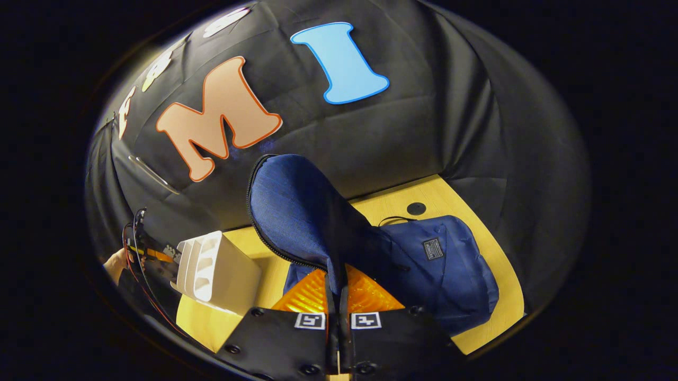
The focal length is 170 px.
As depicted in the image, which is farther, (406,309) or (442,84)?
(442,84)

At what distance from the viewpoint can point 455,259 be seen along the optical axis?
9.19 inches

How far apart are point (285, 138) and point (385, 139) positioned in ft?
0.85

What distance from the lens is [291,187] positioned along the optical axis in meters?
0.12

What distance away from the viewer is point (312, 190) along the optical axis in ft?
0.44

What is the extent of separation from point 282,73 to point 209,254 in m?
0.58

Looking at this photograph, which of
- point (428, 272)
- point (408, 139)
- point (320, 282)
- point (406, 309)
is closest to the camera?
point (406, 309)

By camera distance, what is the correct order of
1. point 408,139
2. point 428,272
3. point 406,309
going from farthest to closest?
point 408,139, point 428,272, point 406,309

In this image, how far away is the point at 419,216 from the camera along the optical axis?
41.3cm

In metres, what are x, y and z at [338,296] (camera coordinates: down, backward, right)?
(0.073, -0.091, 0.000)

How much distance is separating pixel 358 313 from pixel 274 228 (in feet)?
0.28

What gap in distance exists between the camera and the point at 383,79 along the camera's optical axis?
11.76 inches

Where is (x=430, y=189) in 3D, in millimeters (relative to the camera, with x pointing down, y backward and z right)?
(-22, -478, 288)

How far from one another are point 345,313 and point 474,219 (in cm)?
42.1

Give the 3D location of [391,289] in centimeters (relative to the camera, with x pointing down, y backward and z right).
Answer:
(18.1, -23.6, 8.9)

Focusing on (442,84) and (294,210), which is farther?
(442,84)

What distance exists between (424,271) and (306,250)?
0.810 feet

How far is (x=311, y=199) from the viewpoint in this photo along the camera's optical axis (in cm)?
12.7

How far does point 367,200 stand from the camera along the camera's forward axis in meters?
0.53

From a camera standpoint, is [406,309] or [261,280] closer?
[406,309]

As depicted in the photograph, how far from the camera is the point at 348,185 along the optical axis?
49.7 centimetres

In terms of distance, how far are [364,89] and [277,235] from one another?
387 mm

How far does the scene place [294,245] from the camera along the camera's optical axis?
11.0 centimetres
